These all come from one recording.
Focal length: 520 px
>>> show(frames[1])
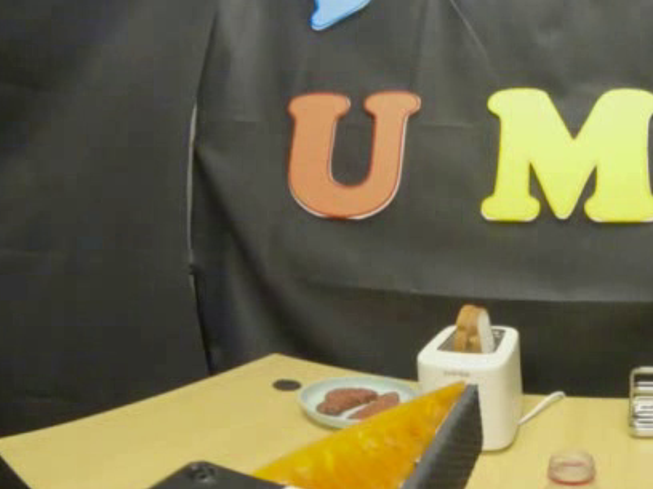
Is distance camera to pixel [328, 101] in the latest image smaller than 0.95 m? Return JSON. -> {"result": false}
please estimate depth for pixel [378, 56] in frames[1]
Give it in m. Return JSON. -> {"result_m": 1.17}
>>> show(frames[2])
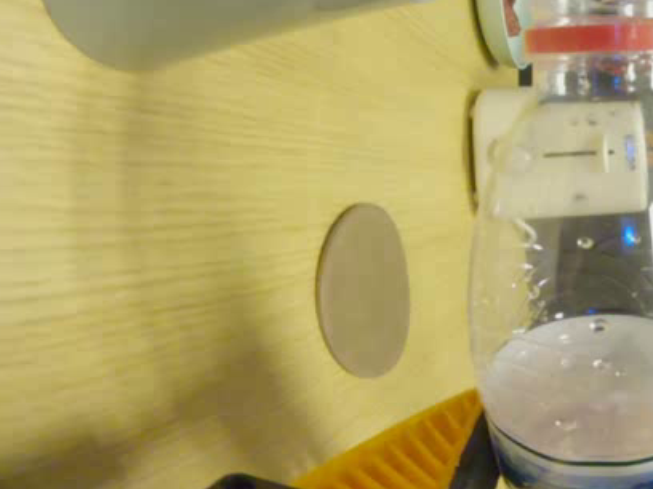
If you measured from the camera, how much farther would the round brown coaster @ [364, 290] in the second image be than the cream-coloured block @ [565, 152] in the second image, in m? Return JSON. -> {"result_m": 0.20}
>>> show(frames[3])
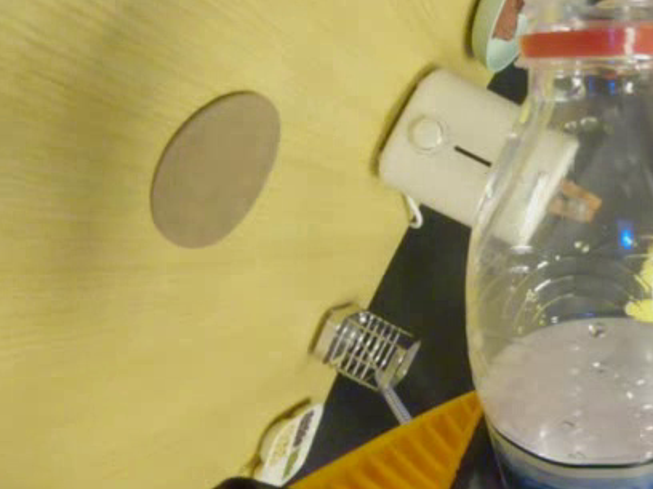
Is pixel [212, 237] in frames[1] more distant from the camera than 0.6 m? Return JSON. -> {"result": true}
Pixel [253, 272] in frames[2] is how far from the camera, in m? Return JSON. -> {"result_m": 0.22}
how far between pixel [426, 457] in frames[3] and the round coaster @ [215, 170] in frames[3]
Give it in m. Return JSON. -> {"result_m": 0.24}
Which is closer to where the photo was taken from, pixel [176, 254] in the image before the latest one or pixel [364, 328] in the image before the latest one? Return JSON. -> {"result": "pixel [176, 254] in the image before the latest one"}
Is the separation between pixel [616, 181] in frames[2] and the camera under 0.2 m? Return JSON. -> {"result": true}
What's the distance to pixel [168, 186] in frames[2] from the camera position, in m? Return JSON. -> {"result_m": 0.18}
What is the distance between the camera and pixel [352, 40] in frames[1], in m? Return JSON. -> {"result_m": 1.22}
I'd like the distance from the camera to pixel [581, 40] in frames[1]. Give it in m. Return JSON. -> {"result_m": 0.91}
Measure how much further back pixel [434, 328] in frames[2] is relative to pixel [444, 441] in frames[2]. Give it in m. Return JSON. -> {"result_m": 0.25}
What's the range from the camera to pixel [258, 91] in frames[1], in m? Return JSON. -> {"result_m": 1.35}
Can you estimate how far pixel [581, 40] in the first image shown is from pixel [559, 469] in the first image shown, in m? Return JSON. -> {"result_m": 0.98}
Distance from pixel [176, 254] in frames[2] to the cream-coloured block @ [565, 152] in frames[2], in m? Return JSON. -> {"result_m": 0.14}
